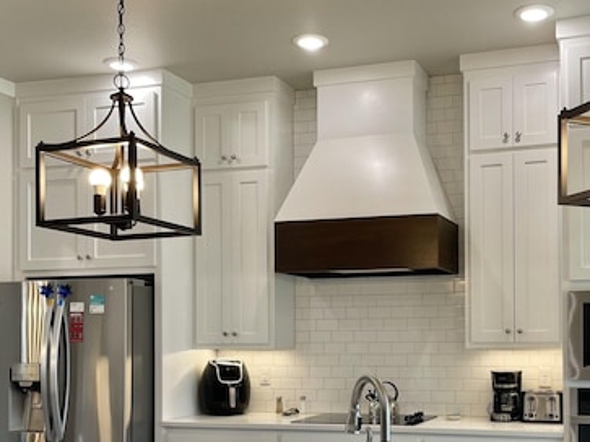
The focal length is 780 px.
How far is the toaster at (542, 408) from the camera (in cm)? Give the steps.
Edges: (522, 406), (562, 406)
Real size ≈ 21.3 cm
Size in pixels = 562 - 522 = 40 px
Distance = focal length × real size / size in pixels = 780 × 21.3 / 40 = 415.4 cm
